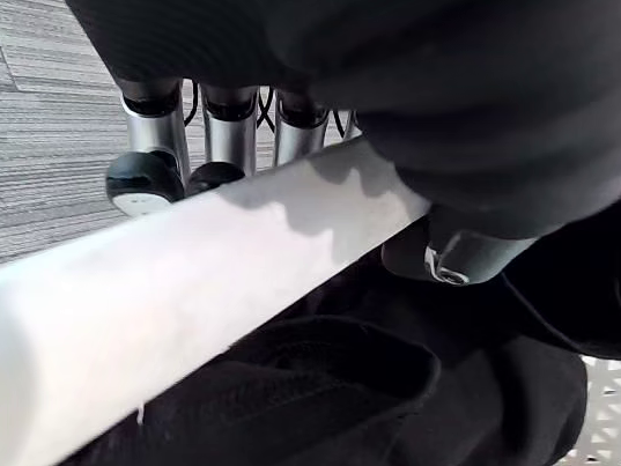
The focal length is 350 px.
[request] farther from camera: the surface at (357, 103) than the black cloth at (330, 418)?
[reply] No
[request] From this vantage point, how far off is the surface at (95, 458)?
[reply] 6.6 cm
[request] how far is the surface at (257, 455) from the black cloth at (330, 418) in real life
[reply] 2.1 cm
